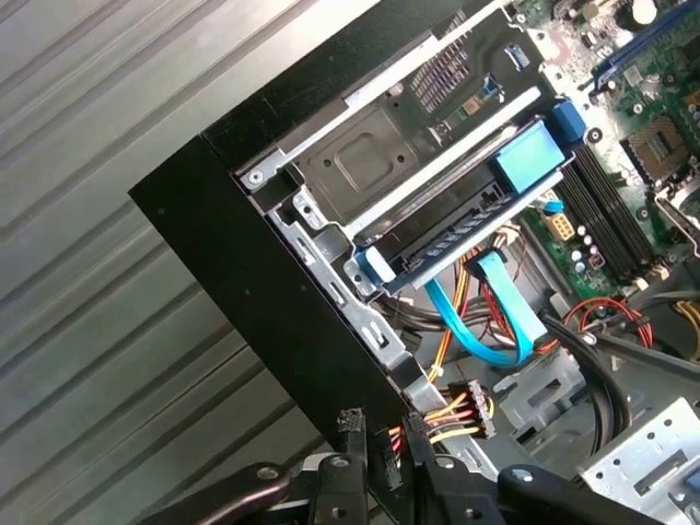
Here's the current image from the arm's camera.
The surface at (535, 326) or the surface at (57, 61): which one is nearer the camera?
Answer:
the surface at (535, 326)
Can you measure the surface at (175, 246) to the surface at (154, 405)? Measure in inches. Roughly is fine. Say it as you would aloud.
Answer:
nine inches
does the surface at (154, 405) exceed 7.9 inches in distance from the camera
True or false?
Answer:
true
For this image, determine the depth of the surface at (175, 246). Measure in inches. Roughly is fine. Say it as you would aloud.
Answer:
six inches
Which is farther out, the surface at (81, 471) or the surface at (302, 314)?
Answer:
the surface at (81, 471)
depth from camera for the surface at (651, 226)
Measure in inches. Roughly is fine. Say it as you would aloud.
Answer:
fourteen inches
